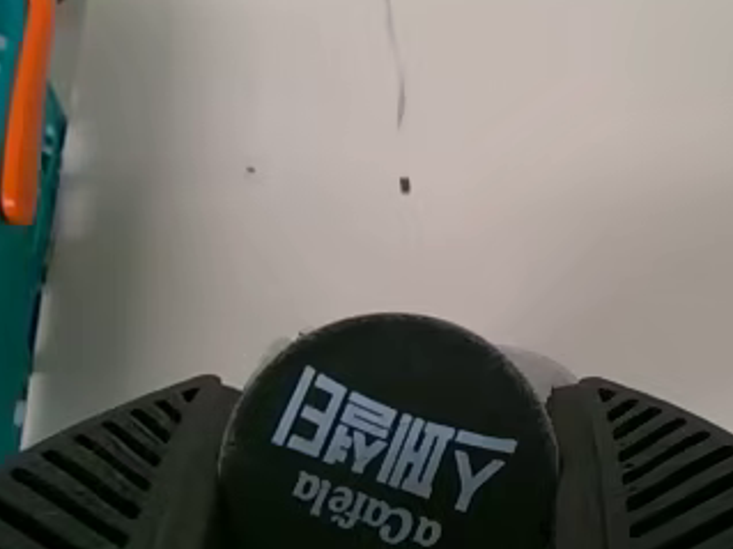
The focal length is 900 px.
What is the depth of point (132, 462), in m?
0.104
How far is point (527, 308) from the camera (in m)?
0.325
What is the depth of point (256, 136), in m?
0.344
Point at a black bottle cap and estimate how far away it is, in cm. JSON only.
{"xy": [389, 451], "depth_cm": 10.2}
